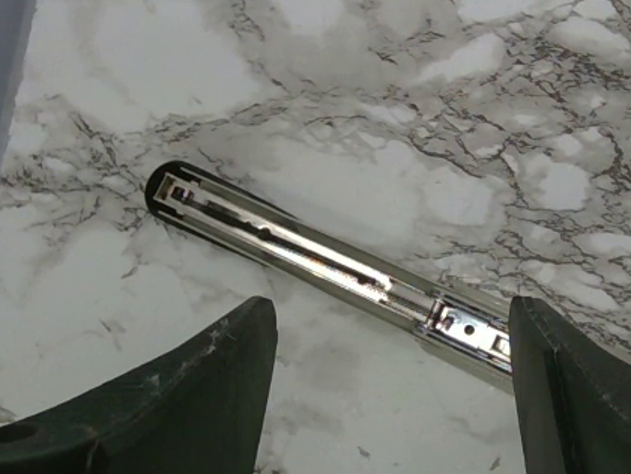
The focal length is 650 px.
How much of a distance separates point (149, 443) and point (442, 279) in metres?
0.207

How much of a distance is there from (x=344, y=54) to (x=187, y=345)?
0.225m

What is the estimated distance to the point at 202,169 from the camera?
12.02 inches

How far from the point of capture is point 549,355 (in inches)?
4.03

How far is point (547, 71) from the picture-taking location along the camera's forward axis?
27.1 centimetres

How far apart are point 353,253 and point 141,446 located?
207 millimetres

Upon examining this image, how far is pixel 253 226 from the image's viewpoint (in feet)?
0.941

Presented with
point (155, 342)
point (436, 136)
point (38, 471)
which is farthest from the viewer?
point (155, 342)

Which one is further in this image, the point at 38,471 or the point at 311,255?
the point at 311,255

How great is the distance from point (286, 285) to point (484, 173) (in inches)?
4.03

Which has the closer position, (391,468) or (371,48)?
(391,468)

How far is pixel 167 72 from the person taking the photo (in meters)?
0.346

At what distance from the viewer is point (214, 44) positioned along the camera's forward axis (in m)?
0.338

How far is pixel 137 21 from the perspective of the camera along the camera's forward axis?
14.11 inches

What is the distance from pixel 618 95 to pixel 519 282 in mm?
90

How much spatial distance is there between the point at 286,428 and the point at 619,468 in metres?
0.235

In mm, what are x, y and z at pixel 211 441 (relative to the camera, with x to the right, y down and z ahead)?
(-15, 31, 104)

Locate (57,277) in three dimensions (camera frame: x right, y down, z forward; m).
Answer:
(-0.126, 0.020, 0.349)

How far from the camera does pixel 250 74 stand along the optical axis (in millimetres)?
327

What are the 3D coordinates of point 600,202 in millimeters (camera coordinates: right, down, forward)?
(118, -14, 254)

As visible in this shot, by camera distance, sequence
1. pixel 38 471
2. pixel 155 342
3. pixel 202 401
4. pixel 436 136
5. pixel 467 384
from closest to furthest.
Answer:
pixel 38 471
pixel 202 401
pixel 467 384
pixel 436 136
pixel 155 342

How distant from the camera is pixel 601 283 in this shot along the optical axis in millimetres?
249

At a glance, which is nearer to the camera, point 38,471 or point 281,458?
point 38,471
